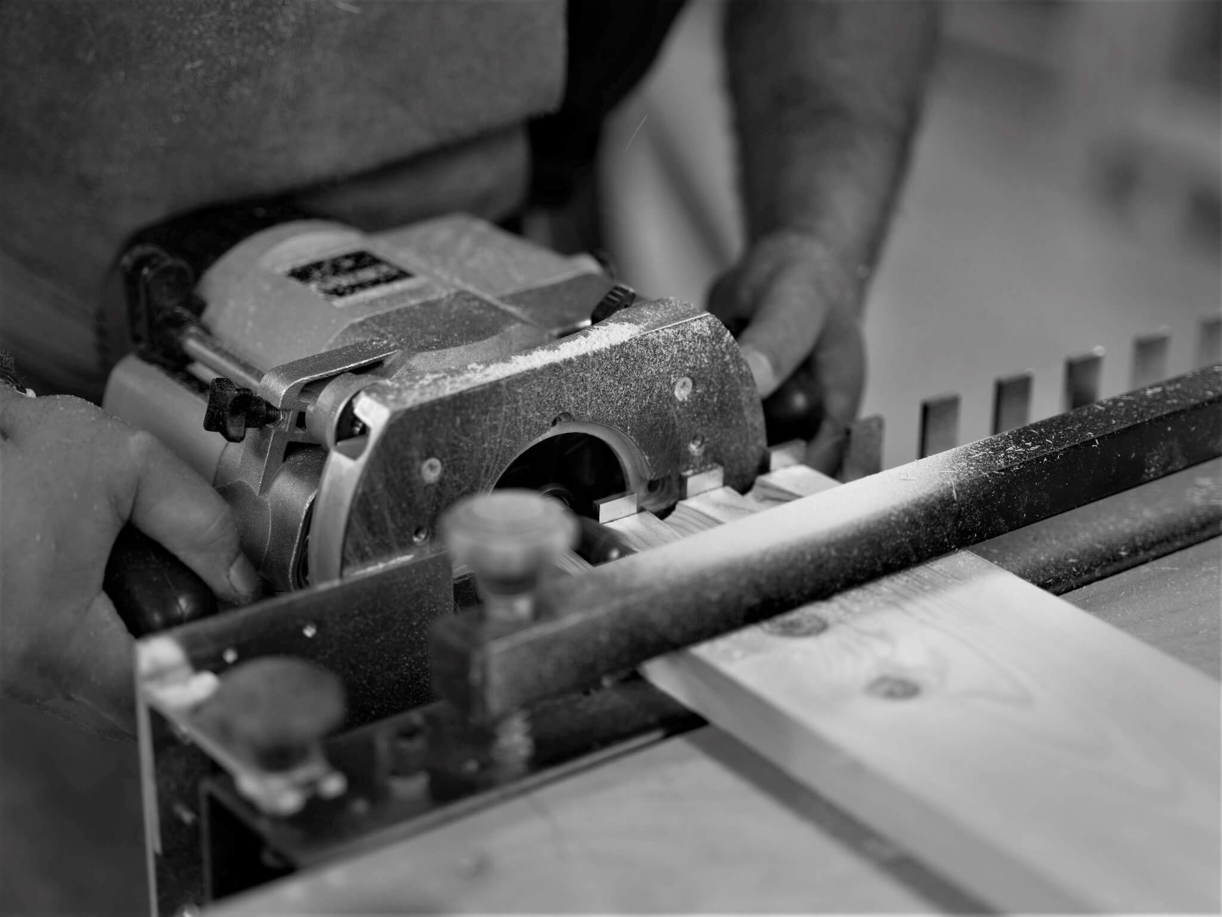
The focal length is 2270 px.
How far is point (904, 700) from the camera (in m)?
0.75
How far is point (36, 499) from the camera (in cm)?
82.8
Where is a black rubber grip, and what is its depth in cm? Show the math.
Position in the image: (153, 586)
Edges: (110, 551), (197, 620)
Apparent size = √((197 - 110)² + (620 - 551)²) = 111 px
Physical size ≈ 4.1 cm
Depth = focal length × physical size / apparent size = 2270 × 4.1 / 111 = 83.8 cm
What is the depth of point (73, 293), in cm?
109.3
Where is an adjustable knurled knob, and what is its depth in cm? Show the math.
Position in the image: (276, 709)
Edges: (200, 714), (345, 703)
Apparent size = √((345 - 200)² + (714 - 703)²) = 145 px
Physical size ≈ 4.4 cm
Depth = focal length × physical size / apparent size = 2270 × 4.4 / 145 = 68.9 cm
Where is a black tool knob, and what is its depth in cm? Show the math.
Position in the image: (791, 401)
Edges: (746, 319), (809, 439)
Apparent size = √((809 - 746)² + (439 - 319)²) = 136 px
Physical size ≈ 6.3 cm
Depth = focal length × physical size / apparent size = 2270 × 6.3 / 136 = 105.2 cm
